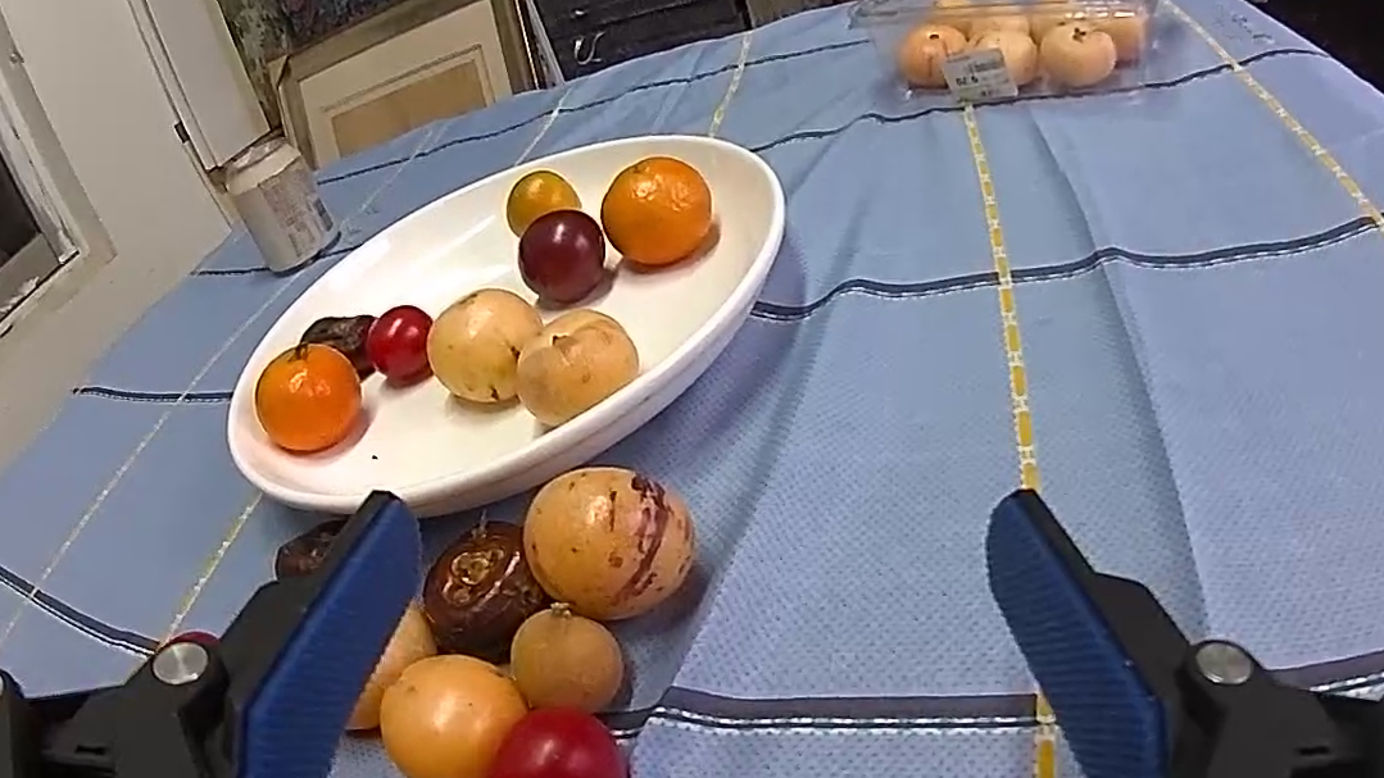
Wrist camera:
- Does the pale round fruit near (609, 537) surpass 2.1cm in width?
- Yes
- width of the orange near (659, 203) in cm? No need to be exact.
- ~5cm
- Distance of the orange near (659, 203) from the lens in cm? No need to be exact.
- ~33cm
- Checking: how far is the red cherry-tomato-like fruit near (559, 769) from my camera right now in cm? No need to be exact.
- ~14cm
